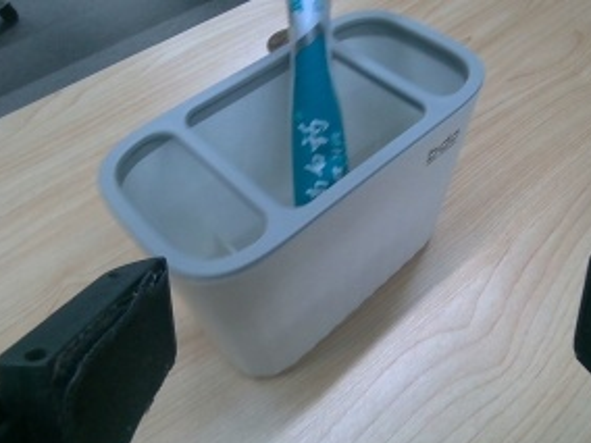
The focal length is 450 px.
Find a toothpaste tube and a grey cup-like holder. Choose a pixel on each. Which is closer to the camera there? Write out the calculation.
Toothpaste tube: pixel (319, 136), depth: about 17.9 cm
Grey cup-like holder: pixel (279, 265), depth: about 14.7 cm
Depths: 14.7 < 17.9
Closer: grey cup-like holder
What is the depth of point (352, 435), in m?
0.21
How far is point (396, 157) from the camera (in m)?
0.16
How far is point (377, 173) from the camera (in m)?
0.15
